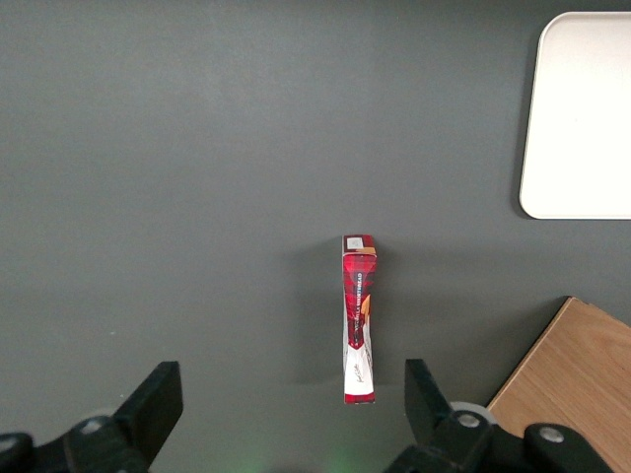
Prompt: fingertips—the red cookie box at <359, 321> distance in cm?
Response: 31.9 centimetres.

